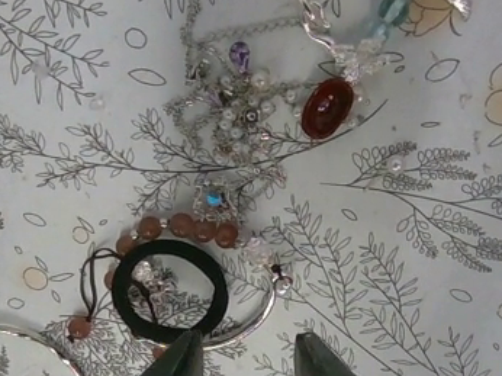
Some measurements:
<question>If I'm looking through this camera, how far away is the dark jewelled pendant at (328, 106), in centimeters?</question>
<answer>16.5 cm.</answer>
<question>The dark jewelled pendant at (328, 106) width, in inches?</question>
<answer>0.5 in.</answer>
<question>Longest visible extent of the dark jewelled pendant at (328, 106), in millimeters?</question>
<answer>18 mm.</answer>
